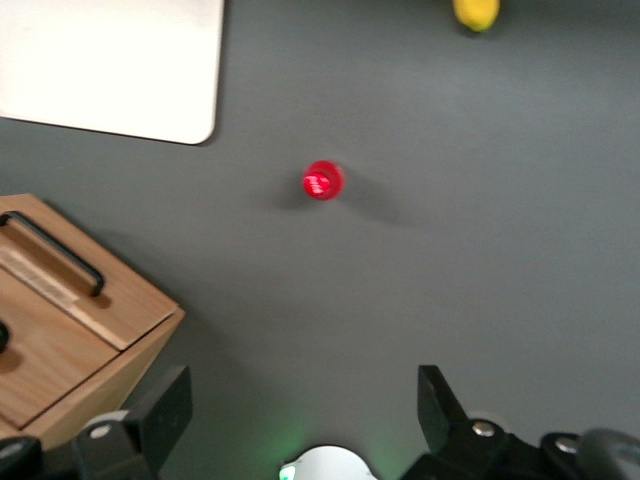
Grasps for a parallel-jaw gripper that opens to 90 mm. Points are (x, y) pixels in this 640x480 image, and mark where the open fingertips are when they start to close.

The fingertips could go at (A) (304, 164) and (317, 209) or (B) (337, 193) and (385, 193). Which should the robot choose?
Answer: A

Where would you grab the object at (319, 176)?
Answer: [[297, 185], [344, 186]]

